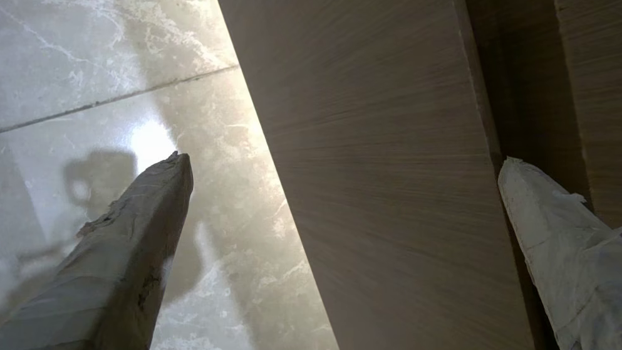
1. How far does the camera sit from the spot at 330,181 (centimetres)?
Roughly 27.3 centimetres
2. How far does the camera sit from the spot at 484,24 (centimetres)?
Roughly 12.6 centimetres
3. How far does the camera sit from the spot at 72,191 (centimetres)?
Roughly 51.5 centimetres
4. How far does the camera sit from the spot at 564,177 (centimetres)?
Roughly 11.9 centimetres
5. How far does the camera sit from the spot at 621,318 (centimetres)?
Roughly 6.5 centimetres
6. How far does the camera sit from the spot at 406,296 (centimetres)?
Roughly 23.1 centimetres
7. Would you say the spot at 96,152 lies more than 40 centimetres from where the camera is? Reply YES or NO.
YES
